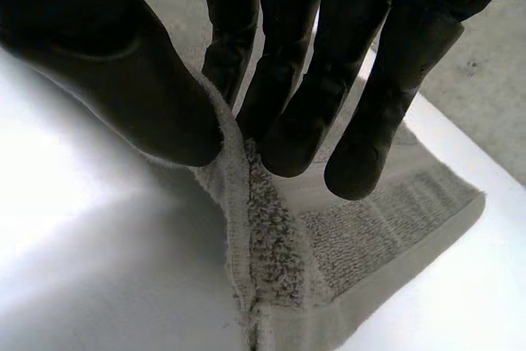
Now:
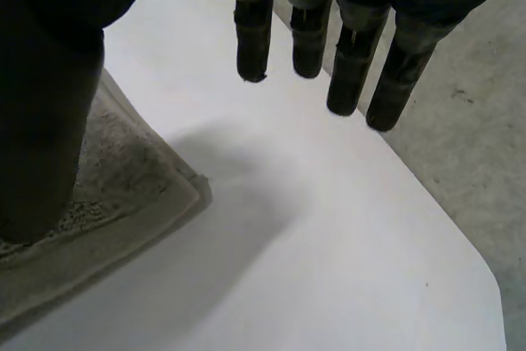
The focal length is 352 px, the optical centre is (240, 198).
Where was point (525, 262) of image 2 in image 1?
out of view
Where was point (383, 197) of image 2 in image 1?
out of view
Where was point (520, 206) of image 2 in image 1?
out of view
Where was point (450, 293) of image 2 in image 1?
out of view
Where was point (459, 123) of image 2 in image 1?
out of view
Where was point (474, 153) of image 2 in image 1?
out of view
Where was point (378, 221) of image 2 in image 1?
out of view
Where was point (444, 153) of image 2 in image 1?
out of view
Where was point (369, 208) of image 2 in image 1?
out of view
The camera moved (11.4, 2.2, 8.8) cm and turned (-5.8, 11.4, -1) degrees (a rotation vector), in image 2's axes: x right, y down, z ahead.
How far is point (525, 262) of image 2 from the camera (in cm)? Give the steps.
Same point in image 1: out of view, so can't triangulate
Estimated depth ≈ 46.9 cm
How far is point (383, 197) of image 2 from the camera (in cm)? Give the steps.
Same point in image 1: out of view, so can't triangulate
Estimated depth ≈ 39.7 cm
